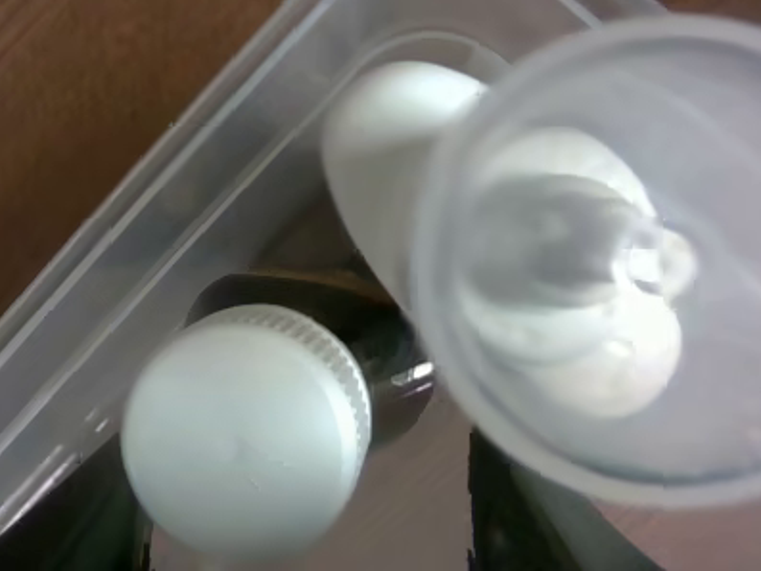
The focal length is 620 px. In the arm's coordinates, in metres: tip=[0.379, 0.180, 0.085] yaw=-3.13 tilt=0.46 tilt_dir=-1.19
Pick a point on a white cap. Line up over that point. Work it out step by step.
White cap: pixel (246, 430)
Going straight down, the gripper lands at: (288, 452)
Error right in the image ~ 0.001 m
Error up in the image ~ 0.013 m
Image right, in the arm's axes = (cos(yaw), sin(yaw)) = (cos(-3.13), sin(-3.13)) = (-1.000, -0.012)
Image up, in the arm's axes = (-sin(yaw), cos(yaw)) = (0.012, -1.000)
Move = error right * image right + error up * image up = 0.001 * (-1.000, -0.012) + 0.013 * (0.012, -1.000) = (-0.001, -0.013) m
New position = tip + move = (0.379, 0.180) + (-0.001, -0.013) = (0.378, 0.167) m
Distance to move = sqrt((-0.001)**2 + (-0.013)**2) = 0.013 m
Lined up to begin with (within 0.02 m)? 0.013 < 0.02, so yes
